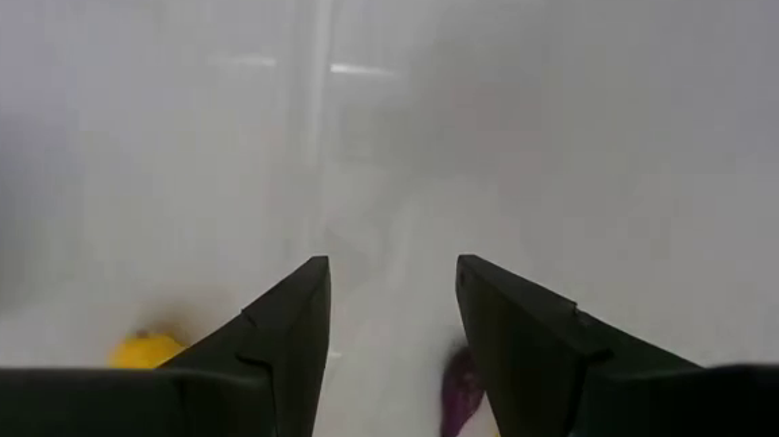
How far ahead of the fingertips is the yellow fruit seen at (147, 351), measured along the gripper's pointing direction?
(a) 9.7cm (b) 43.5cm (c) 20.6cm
(a) 9.7cm

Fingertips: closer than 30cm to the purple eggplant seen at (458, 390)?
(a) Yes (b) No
(a) Yes

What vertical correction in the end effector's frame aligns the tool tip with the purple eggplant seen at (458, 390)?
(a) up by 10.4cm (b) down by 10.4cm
(b) down by 10.4cm

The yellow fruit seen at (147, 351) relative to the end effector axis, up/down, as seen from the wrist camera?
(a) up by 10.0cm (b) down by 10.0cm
(b) down by 10.0cm

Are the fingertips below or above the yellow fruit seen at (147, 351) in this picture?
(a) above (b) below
(a) above

